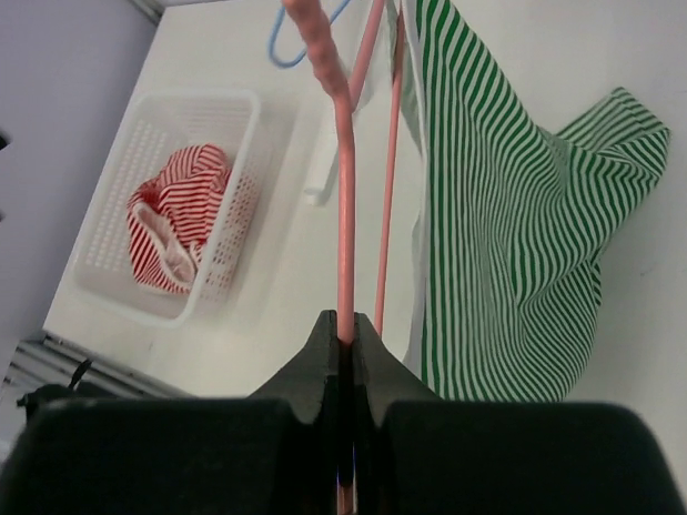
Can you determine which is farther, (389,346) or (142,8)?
(142,8)

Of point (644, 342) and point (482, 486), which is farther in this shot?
point (644, 342)

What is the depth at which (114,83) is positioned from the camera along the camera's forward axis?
0.905 metres

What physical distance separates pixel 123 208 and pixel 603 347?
707mm

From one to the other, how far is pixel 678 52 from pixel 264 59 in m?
0.601

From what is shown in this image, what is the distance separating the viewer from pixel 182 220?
65.7 centimetres

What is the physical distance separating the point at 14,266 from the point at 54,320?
12.1cm

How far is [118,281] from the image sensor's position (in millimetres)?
707

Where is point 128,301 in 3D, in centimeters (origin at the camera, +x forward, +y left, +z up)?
(66.1, 32.6, -6.6)

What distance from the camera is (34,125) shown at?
0.789 metres

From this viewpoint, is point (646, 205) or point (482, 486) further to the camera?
point (646, 205)

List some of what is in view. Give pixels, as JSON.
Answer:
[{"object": "pink hanger", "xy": [345, 233]}]

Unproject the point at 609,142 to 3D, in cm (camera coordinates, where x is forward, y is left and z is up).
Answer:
(48.2, -30.2, 13.0)

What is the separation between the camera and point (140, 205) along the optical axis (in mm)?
670

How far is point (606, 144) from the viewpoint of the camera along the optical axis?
48.1cm

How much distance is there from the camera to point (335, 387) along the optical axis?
8.4 centimetres

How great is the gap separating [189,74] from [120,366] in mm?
547

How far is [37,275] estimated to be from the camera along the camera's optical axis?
2.757 feet
